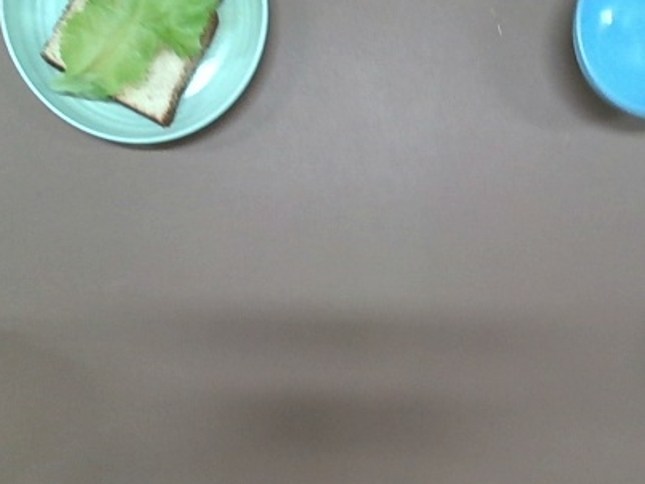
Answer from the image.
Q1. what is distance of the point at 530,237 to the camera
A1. Roughly 50.3 cm from the viewpoint.

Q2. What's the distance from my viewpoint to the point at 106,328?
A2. Roughly 52.7 cm from the viewpoint.

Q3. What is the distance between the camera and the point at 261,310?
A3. The camera is 51.8 cm from the point at 261,310.

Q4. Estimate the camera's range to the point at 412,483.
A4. Roughly 52.2 cm from the viewpoint.

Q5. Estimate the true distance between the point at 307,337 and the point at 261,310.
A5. Roughly 4.5 cm.

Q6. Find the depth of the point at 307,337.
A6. It's 51.8 cm away.

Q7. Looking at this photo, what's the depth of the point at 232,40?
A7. It's roughly 49.9 cm from the lens.

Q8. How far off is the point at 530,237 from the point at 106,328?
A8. Approximately 36.2 cm.

